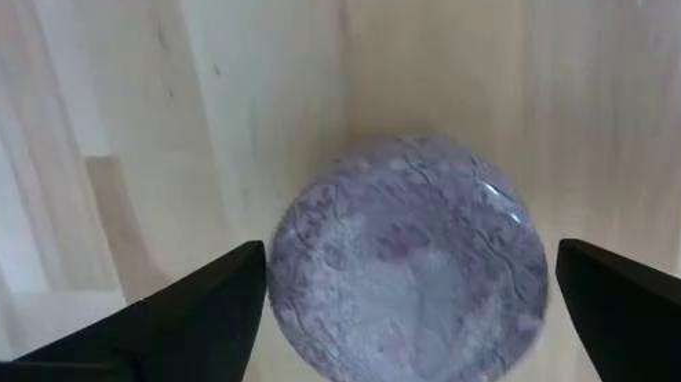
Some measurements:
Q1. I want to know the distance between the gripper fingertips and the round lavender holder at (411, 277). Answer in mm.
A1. 13 mm.

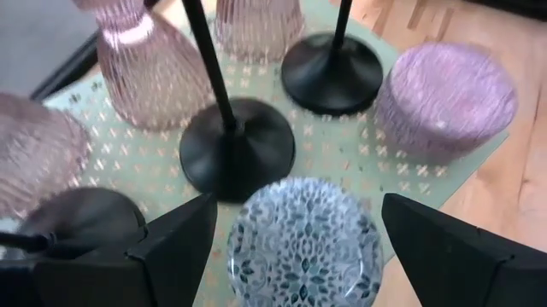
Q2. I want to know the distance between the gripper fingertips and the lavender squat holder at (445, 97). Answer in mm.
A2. 94 mm.

